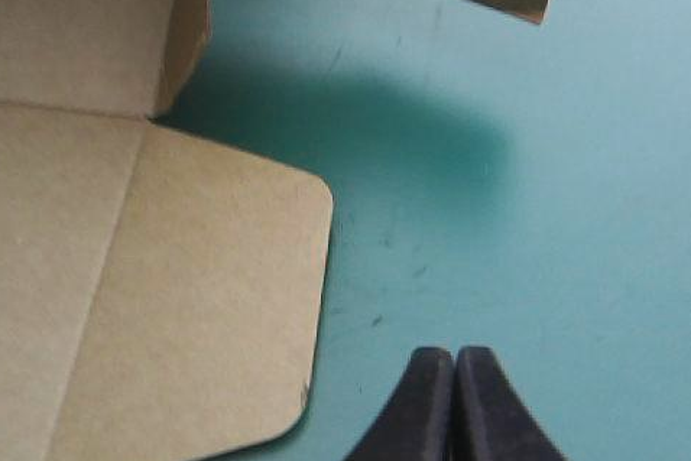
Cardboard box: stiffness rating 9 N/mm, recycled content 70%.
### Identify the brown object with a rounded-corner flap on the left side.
An open cardboard box

### Is the fingertip distance to the spot at x=678, y=187 shorter than 120 mm? Return JSON.
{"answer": false}

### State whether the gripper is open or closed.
Closed, or nearly so

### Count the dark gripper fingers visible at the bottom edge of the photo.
There are two dark gripper fingers.

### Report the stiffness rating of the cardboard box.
The cardboard box has a stiffness rating of 9 N/mm.

